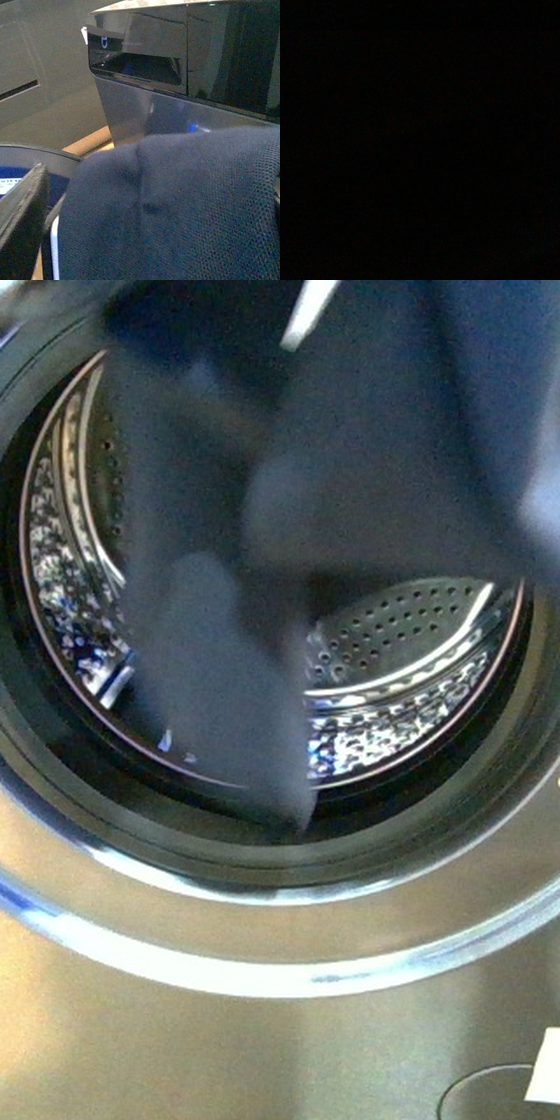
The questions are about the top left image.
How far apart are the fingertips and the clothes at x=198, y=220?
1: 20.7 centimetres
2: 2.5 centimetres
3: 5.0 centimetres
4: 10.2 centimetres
2: 2.5 centimetres
